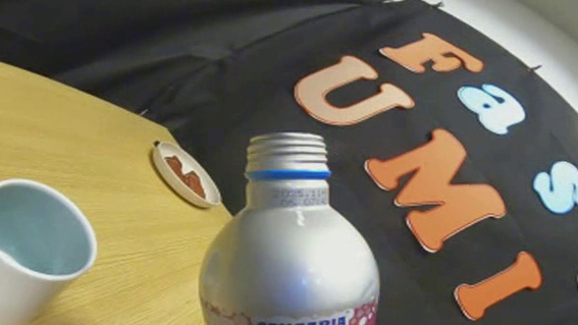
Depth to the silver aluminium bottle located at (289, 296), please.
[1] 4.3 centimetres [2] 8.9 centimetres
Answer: [2] 8.9 centimetres
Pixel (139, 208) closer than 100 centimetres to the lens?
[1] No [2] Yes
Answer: [2] Yes
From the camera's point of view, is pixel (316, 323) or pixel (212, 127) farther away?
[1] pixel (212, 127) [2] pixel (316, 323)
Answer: [1] pixel (212, 127)
